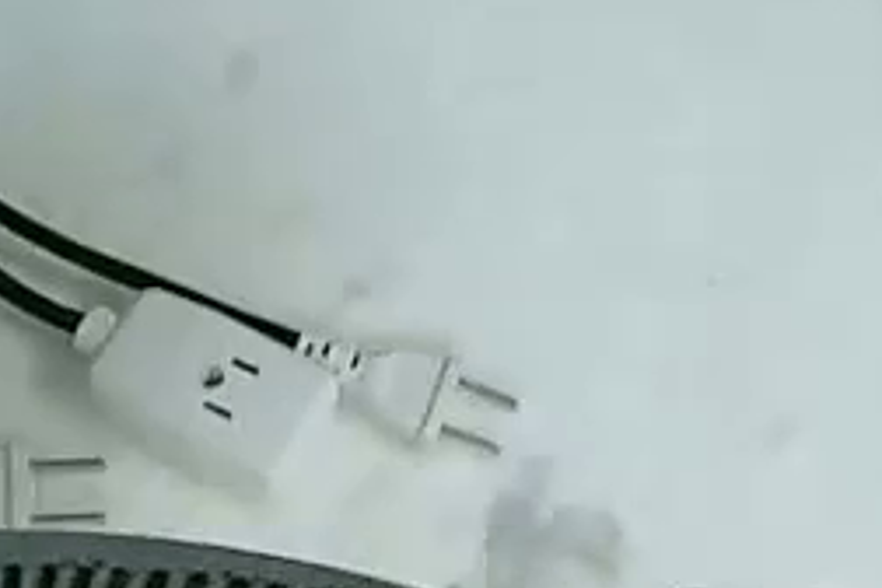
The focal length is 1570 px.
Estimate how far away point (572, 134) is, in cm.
41.0
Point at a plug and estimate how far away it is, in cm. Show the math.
Location: (218, 397)
Opposite edges: (80, 330), (303, 441)
Span in the image = √((303 − 80)² + (441 − 330)²) = 249 px
Physical span ≈ 5.6 cm
Distance from the camera = focal length × physical span ÷ span in the image = 1570 × 5.6 ÷ 249 = 35.3 cm
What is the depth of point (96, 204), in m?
0.37
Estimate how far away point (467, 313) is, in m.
0.39
